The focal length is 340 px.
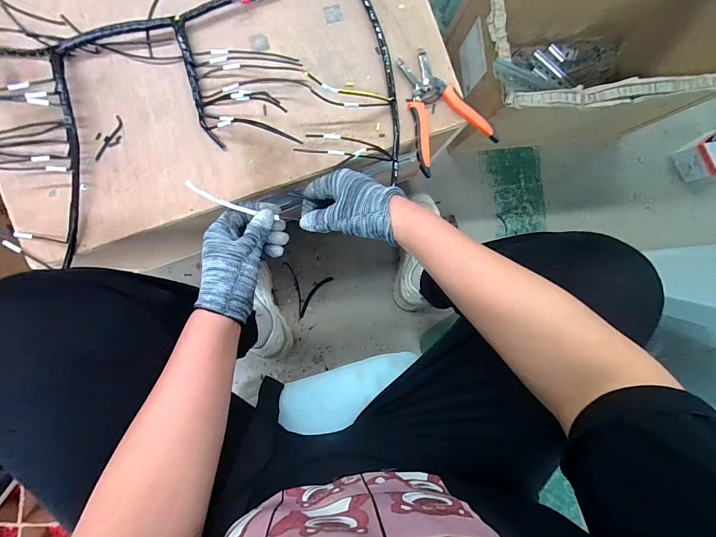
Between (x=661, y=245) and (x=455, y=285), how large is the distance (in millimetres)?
885

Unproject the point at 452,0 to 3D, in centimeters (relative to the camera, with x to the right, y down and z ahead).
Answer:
(20.0, -56.6, 72.8)

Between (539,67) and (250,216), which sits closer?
(250,216)

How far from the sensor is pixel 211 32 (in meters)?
0.443

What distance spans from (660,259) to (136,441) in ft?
4.304

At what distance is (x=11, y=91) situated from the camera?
0.405 m

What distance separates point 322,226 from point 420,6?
36.0 centimetres

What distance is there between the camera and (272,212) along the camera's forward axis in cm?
39.3

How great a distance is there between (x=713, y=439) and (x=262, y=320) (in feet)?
1.868

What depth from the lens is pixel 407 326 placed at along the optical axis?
2.559 ft

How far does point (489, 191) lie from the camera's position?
31.52 inches

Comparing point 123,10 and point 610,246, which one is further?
point 123,10

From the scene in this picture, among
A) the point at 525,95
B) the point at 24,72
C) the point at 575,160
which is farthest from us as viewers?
the point at 575,160

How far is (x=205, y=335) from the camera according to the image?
329 mm

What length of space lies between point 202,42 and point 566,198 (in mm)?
831

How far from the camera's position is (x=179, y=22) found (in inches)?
16.99

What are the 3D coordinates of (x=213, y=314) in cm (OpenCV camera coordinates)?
(-14.3, 4.6, 34.1)

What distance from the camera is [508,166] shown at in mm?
806

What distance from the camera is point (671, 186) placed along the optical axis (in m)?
0.846

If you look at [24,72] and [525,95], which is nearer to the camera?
[24,72]

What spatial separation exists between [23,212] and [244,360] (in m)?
0.442

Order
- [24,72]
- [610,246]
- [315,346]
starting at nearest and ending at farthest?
[610,246] < [24,72] < [315,346]

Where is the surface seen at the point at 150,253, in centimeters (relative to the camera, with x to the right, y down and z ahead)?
(-38.8, -2.7, 64.6)
